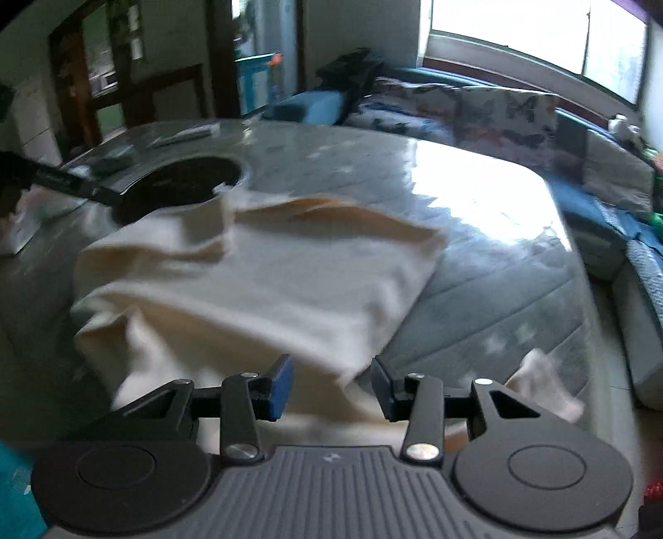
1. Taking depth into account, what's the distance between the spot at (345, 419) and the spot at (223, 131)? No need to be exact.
About 69cm.
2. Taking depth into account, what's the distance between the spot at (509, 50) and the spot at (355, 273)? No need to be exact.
About 265cm.
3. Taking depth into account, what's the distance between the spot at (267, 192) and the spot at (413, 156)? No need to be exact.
About 28cm.
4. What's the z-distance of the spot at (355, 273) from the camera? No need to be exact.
About 29cm.
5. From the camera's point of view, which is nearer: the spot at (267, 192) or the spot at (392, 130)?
The spot at (267, 192).
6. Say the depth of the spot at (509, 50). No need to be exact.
About 158cm.
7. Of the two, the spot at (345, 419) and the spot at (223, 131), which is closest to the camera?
The spot at (345, 419).
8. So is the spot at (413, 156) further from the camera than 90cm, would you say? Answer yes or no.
No.
